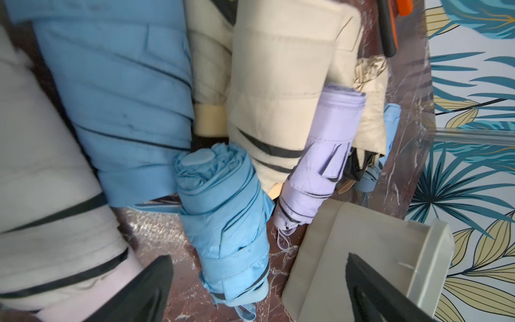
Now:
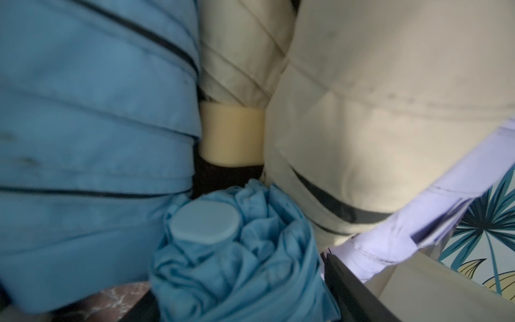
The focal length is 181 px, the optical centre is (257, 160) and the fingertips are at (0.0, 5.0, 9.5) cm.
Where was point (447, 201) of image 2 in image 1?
[329, 147]
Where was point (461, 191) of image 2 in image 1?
[333, 140]
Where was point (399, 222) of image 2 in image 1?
[309, 163]
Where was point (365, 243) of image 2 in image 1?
[295, 181]
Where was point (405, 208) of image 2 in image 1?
[308, 153]
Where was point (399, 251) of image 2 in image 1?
[315, 183]
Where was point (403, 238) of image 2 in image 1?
[314, 174]
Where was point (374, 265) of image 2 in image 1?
[308, 200]
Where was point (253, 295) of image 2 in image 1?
[223, 174]
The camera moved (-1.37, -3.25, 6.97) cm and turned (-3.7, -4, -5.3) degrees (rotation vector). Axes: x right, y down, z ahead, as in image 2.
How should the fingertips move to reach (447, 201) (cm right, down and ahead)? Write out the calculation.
Match in image 1: (329, 147)
Lens distortion: small
Without the rotation = (329, 147) rotated by (3.7, 4, 5.3) degrees = (346, 142)
Disparity in x = 346 - 447 = -101 px
Pixels from centre = 346 - 257 = 89 px
Depth = (focal length * move right - pixels from centre * move ahead) / disparity = (181 * (-1.37) - 89 * 6.97) / (-101) = (-247.97 - 620.33) / (-101) = -868.3 / (-101) = 8.6 cm
Right of the camera: about 9.1 cm
Down from the camera: about 1.8 cm
Offset = (right, down, depth) - fingertips = (9.1, 1.8, 8.6) - (0.0, 5.0, 9.5) = (9.1, -3.2, -0.9) cm
Would closing now pinch that exact spot? no
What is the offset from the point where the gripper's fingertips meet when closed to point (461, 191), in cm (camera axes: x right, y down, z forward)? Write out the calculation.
Match in image 1: (333, 140)
Lens distortion: small
Without the rotation = (333, 140) rotated by (3.7, 4, 5.3) degrees = (351, 135)
Disparity in x = 351 - 461 = -110 px
Pixels from centre = 351 - 257 = 94 px
Depth = (focal length * move right - pixels from centre * move ahead) / disparity = (181 * (-1.37) - 94 * 6.97) / (-110) = (-247.97 - 655.18) / (-110) = -903.15 / (-110) = 8.2 cm
Right of the camera = (x - centre x) * depth / focal length = (461 - 257) * 8.2 / 181 = 9.2 cm
Down from the camera = (y - centre y) * depth / focal length = (191 - 160) * 8.2 / 181 = 1.4 cm
Offset = (right, down, depth) - fingertips = (9.2, 1.4, 8.2) - (0.0, 5.0, 9.5) = (9.2, -3.6, -1.3) cm
Would closing now pinch that exact spot? no
